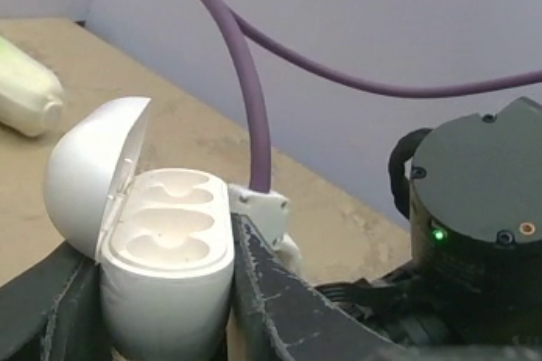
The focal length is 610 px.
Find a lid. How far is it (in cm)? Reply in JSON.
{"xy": [94, 162], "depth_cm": 11.1}
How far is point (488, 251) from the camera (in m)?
0.19
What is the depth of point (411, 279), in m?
0.26
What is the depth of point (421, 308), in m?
0.25
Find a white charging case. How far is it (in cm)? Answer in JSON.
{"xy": [156, 227], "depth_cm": 11.5}
